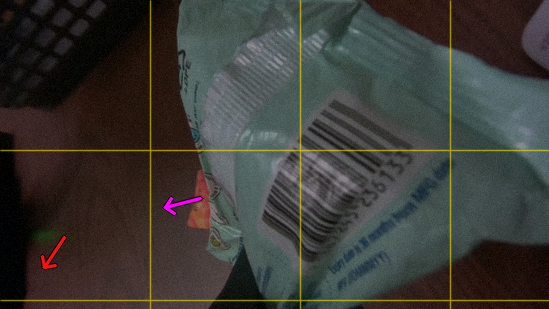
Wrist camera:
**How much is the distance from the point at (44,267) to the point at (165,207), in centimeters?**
approximately 21.4cm

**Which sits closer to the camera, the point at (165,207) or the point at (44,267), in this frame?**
the point at (165,207)

